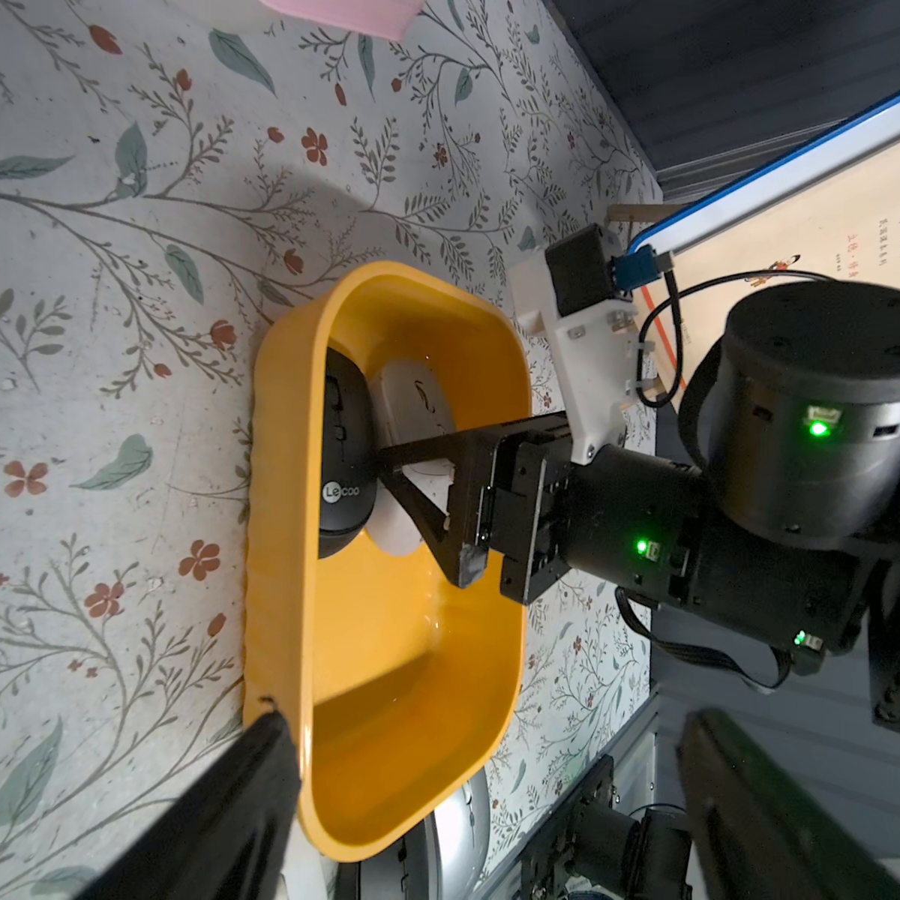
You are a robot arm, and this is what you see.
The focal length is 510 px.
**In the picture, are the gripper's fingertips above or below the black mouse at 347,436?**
Below.

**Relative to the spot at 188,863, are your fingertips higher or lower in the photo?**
Higher.

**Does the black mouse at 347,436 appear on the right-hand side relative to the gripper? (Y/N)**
N.

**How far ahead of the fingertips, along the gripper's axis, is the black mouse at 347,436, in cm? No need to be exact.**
15 centimeters.

